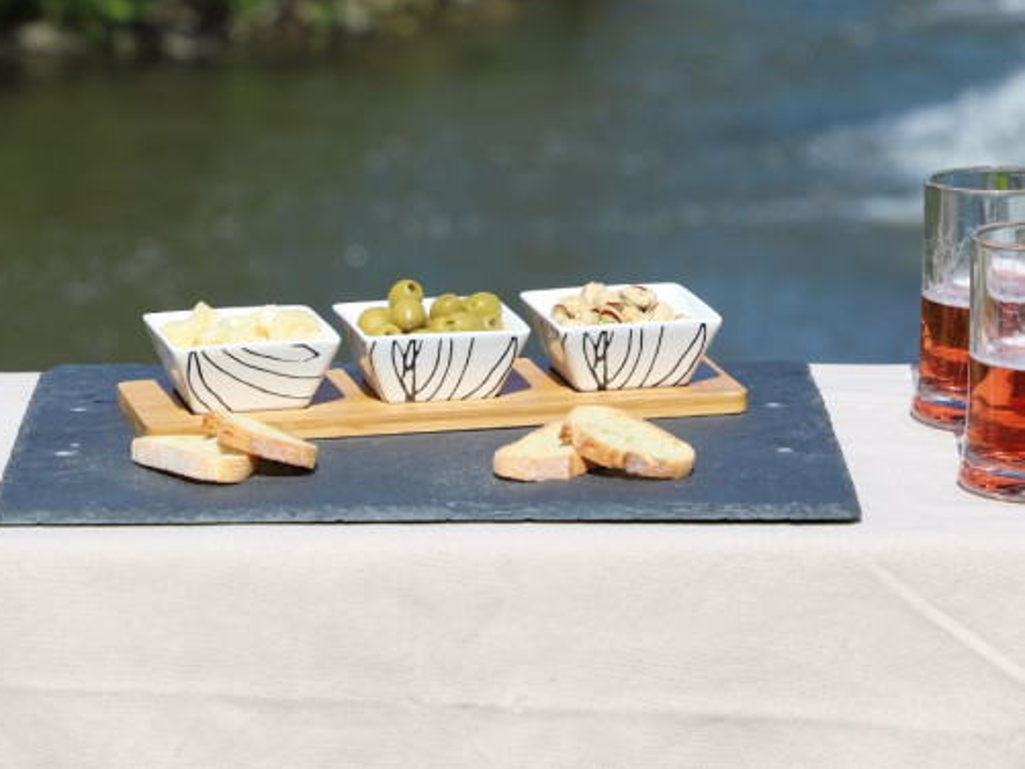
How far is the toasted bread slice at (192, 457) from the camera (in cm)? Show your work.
Edge pixels: (131, 445), (254, 469)
True span ≈ 12.9 cm
Apparent span = √((254 − 131)² + (469 − 445)²) = 125 px
Focal length ≈ 2230 px
Distance = focal length × true span / apparent span = 2230 × 12.9 / 125 = 230.1 cm
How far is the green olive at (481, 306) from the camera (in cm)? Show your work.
Edge pixels: (466, 305), (501, 305)
True span ≈ 3.9 cm
Apparent span = 501 − 466 = 35 px
Distance = focal length × true span / apparent span = 2230 × 3.9 / 35 = 248.5 cm
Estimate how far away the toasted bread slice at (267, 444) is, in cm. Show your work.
Edge pixels: (203, 420), (316, 460)
True span ≈ 12.2 cm
Apparent span = √((316 − 203)² + (460 − 420)²) = 120 px
Distance = focal length × true span / apparent span = 2230 × 12.2 / 120 = 226.7 cm
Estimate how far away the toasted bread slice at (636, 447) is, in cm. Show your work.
Edge pixels: (562, 428), (695, 459)
True span ≈ 14.0 cm
Apparent span = √((695 − 562)² + (459 − 428)²) = 137 px
Distance = focal length × true span / apparent span = 2230 × 14.0 / 137 = 227.9 cm
